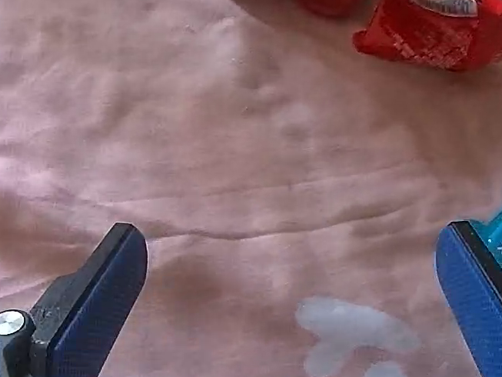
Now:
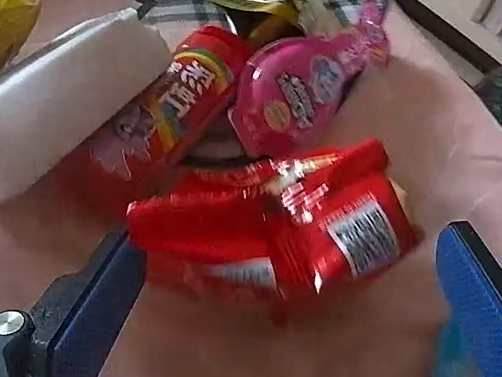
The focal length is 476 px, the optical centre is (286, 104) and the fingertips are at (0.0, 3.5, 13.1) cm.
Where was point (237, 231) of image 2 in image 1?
out of view
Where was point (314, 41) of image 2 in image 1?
out of view
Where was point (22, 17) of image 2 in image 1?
out of view
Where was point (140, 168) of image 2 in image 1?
out of view
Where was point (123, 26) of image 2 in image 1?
out of view
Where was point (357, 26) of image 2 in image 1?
out of view
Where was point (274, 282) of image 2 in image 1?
[474, 11]
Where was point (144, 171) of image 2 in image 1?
out of view
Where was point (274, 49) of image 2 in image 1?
out of view
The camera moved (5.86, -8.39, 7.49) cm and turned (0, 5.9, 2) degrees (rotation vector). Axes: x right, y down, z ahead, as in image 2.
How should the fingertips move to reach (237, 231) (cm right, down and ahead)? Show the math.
In image 1: out of view, so can't triangulate
Estimated depth ~ 11.9 cm
Right of the camera = (x - centre x) * depth / focal length = (237 - 286) * 11.9 / 476 = -1.2 cm
Down from the camera = (y - centre y) * depth / focal length = (231 - 104) * 11.9 / 476 = 3.2 cm
From the fingertips = (right, down, depth) - fingertips = (-1.2, 3.2, 11.9) - (0.0, 3.5, 13.1) = (-1.2, -0.3, -1.2) cm
Between the fingers? yes
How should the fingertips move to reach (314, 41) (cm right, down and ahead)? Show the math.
In image 1: out of view, so can't triangulate
Estimated depth ~ 20.4 cm
Right of the camera = (x - centre x) * depth / focal length = (314 - 286) * 20.4 / 476 = 1.2 cm
Down from the camera = (y - centre y) * depth / focal length = (41 - 104) * 20.4 / 476 = -2.7 cm
From the fingertips = (right, down, depth) - fingertips = (1.2, -2.7, 20.4) - (0.0, 3.5, 13.1) = (1.2, -6.2, 7.3) cm
Between the fingers? no
